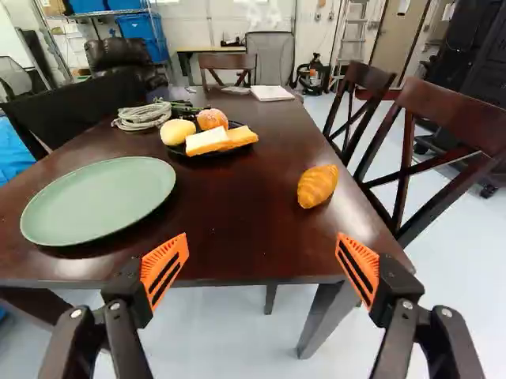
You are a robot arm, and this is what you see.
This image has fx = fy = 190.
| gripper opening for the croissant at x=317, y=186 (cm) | 7.2 |
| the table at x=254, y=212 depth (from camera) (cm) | 33.4 |
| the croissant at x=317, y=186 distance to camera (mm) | 336 |
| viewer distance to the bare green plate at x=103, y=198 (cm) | 34.8 |
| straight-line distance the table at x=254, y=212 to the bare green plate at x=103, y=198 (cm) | 28.6 |
